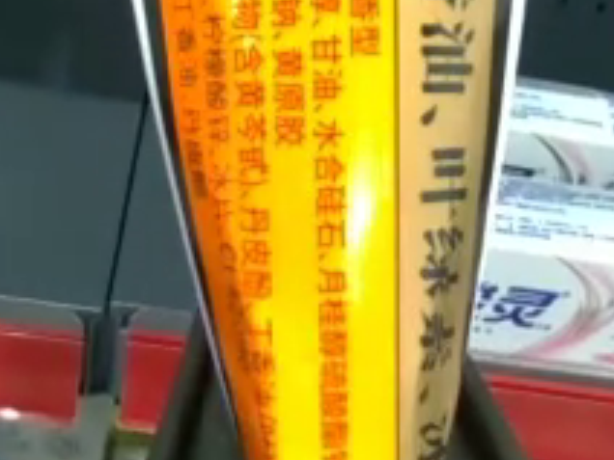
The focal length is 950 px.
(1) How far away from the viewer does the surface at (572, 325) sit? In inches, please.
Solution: 14.2 in
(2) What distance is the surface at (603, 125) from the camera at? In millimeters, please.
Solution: 410 mm
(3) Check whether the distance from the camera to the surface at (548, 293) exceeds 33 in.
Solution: no
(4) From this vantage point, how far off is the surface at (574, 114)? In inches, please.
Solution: 16.1 in
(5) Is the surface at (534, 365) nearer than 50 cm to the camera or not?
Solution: yes
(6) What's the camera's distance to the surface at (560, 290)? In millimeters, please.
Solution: 351 mm
